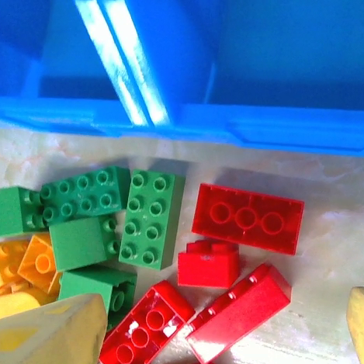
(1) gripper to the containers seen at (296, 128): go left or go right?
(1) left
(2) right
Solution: 2
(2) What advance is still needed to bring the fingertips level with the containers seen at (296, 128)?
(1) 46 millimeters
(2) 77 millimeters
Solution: 2
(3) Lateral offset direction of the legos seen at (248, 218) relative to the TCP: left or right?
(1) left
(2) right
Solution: 2
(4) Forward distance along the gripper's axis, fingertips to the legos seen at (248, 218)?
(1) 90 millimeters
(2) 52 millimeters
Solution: 1
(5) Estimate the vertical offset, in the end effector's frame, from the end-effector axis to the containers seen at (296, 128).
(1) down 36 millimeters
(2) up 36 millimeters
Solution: 2
